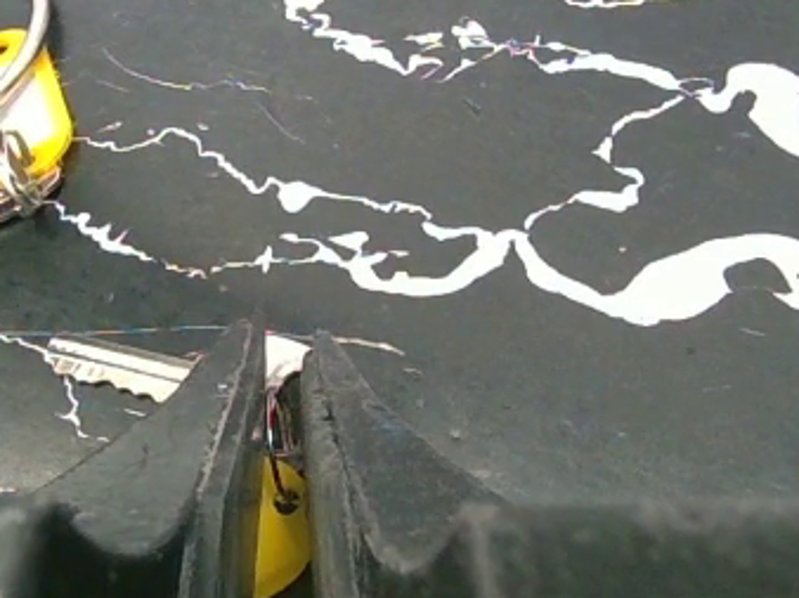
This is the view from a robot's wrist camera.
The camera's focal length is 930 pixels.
Query: Estimate how far the yellow-headed key at column 13, row 117 sits to the left or right of the gripper tips. A rough figure will do.
Result: left 6 centimeters
Query: How far should I advance the hand so its fingertips are level with the yellow-headed key at column 13, row 117? A rough figure will do.
Result: 6 centimeters
